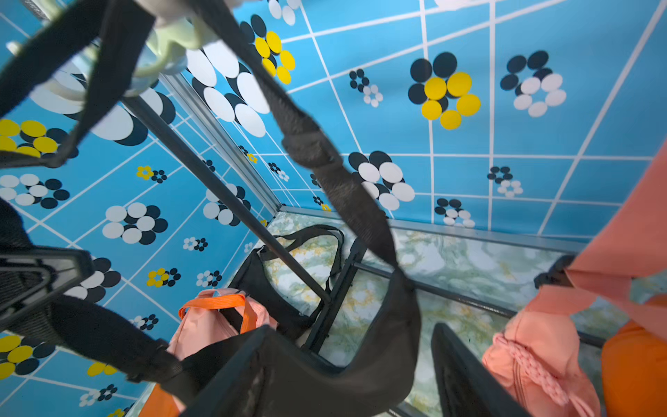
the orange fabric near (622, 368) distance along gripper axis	0.075 m
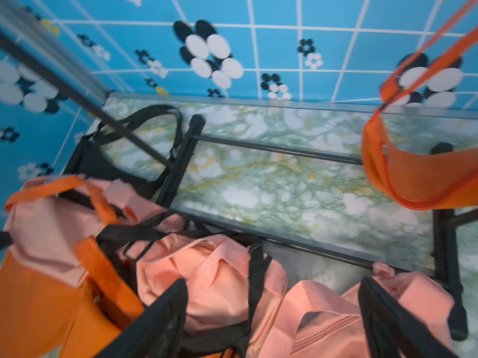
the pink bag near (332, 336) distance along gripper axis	0.097 m
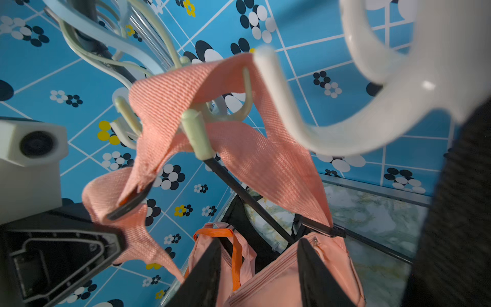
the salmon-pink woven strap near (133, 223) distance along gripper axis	0.030 m
